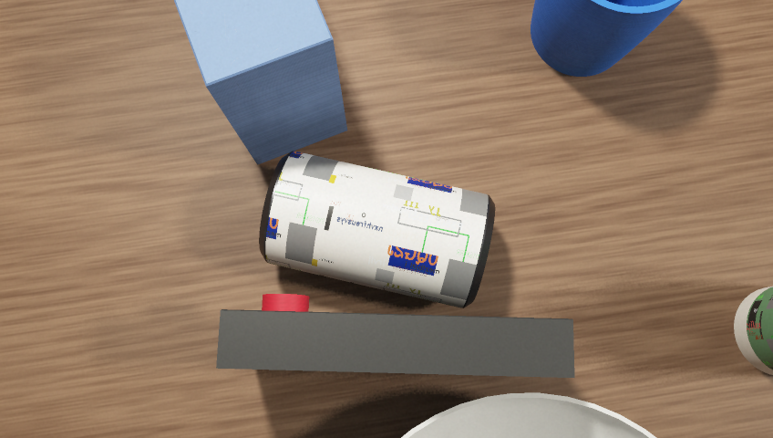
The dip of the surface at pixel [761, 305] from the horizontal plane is 90 degrees.
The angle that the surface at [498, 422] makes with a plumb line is 45 degrees.
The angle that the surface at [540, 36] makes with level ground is 84 degrees.
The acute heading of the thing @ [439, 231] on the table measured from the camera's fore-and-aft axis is 78 degrees.
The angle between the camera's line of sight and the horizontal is 79 degrees.
